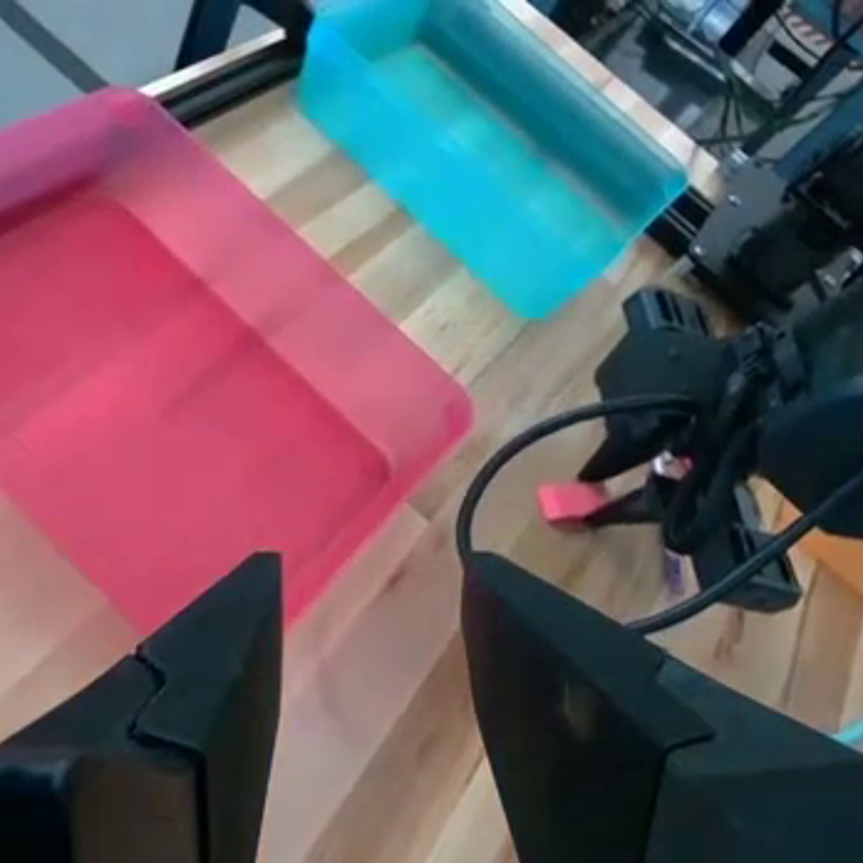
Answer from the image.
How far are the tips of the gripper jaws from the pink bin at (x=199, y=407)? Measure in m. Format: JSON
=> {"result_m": 0.317}
